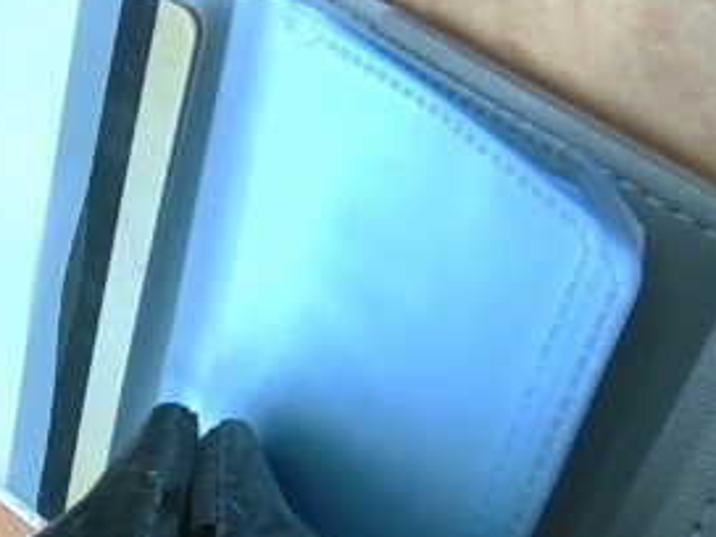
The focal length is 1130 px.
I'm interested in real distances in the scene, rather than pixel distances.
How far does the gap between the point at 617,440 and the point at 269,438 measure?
0.151ft

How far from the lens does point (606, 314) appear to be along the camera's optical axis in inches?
3.94

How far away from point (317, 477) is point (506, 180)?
4.4cm

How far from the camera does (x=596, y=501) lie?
10.9cm

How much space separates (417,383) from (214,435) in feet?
0.090

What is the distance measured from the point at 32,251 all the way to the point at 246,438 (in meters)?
0.050

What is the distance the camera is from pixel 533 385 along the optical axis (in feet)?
0.349

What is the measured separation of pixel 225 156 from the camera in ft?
0.451

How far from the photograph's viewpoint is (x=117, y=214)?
14.8 centimetres

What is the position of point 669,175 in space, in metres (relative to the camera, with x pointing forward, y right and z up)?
(0.102, 0.027, 0.008)

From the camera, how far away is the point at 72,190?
0.152 m

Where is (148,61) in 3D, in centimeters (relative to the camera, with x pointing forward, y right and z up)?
(13.9, -2.6, 2.6)

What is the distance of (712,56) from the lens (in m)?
0.101

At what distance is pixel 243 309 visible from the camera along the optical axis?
139 mm

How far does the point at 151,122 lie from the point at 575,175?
59 mm

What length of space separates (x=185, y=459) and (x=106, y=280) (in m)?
0.039

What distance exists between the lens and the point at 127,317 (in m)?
0.152

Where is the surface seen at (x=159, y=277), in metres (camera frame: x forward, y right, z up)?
(0.147, -0.027, -0.001)
